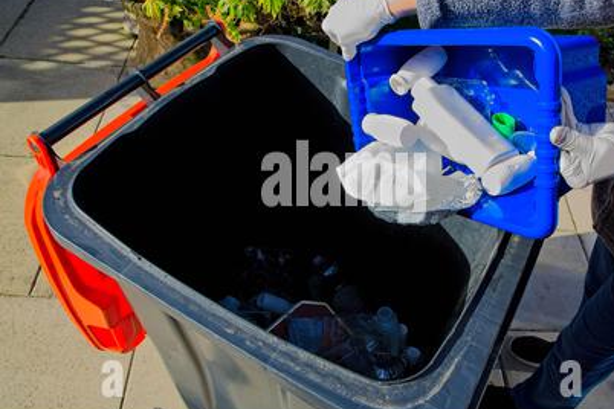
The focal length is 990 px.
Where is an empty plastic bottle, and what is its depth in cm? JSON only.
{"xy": [469, 138], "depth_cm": 135.9}
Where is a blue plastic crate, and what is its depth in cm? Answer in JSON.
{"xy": [509, 98], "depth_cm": 141.8}
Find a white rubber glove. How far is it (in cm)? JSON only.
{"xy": [607, 150], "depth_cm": 130.5}
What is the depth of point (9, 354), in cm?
198.7
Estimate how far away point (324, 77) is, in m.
1.76
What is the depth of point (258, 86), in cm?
178.9
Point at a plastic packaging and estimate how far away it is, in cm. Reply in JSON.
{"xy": [407, 183], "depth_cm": 143.3}
